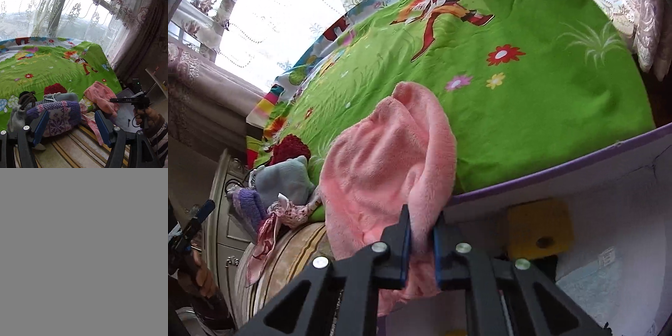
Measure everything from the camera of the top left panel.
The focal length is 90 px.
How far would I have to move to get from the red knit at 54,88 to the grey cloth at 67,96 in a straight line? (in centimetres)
5.3 centimetres
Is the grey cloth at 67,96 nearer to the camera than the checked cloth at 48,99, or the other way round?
the checked cloth
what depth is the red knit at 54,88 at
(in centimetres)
26.6 centimetres
